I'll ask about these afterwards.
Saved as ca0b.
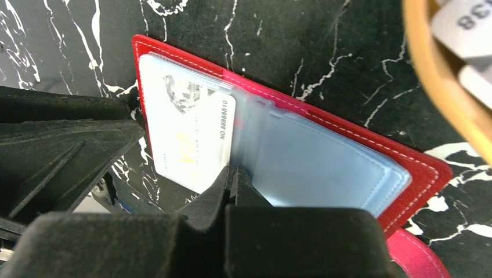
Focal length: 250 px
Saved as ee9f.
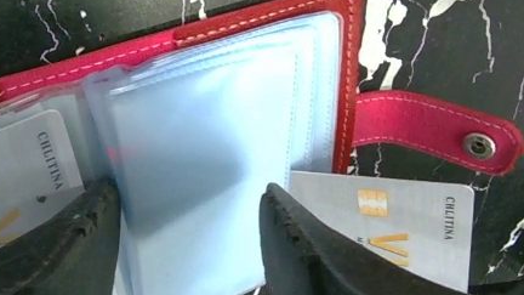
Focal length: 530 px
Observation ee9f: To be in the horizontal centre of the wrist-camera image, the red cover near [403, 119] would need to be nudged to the left.
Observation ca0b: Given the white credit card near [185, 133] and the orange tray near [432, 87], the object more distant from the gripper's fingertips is the orange tray.
